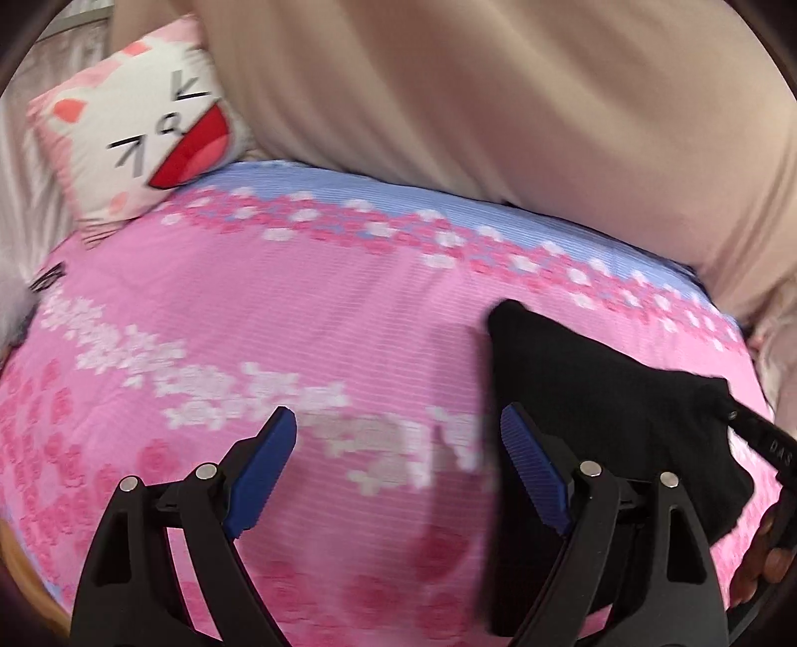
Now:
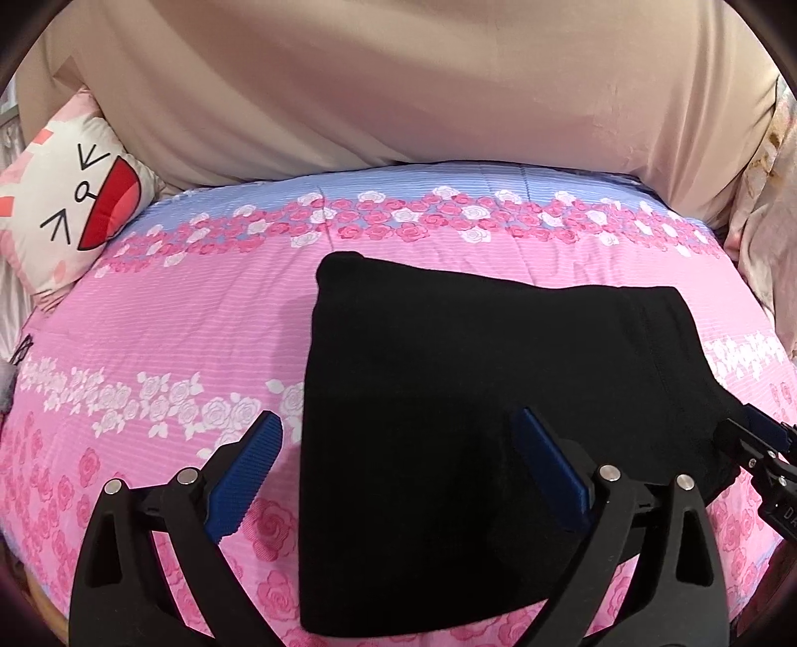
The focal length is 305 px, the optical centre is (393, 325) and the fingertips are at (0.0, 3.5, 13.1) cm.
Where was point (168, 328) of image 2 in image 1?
[288, 317]
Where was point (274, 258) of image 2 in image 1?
[409, 271]
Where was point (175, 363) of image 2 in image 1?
[304, 362]
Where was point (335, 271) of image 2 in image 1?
[522, 322]
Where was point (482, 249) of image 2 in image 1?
[589, 315]
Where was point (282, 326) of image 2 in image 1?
[435, 351]
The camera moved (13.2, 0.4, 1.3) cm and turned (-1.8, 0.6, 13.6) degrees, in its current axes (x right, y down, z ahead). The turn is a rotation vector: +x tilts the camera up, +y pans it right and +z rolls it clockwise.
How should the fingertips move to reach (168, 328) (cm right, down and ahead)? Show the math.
Match in image 1: (288, 317)
Lens distortion: too large to triangulate
Depth by eye ~ 24.9 cm
Right of the camera ~ -23.0 cm
Down from the camera ~ 0.4 cm
From the fingertips = (right, down, depth) - fingertips = (-23.0, 0.4, 24.9) - (0.0, 3.5, 13.1) = (-23.0, -3.1, 11.8) cm
Would the fingertips close on that exact spot? no
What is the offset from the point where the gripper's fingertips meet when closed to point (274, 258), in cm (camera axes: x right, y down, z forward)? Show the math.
Match in image 1: (409, 271)
Lens distortion: too large to triangulate
Depth by eye ~ 31.4 cm
Right of the camera ~ -13.3 cm
Down from the camera ~ -7.5 cm
From the fingertips = (right, down, depth) - fingertips = (-13.3, -7.5, 31.4) - (0.0, 3.5, 13.1) = (-13.3, -11.0, 18.3) cm
Would the fingertips close on that exact spot? no
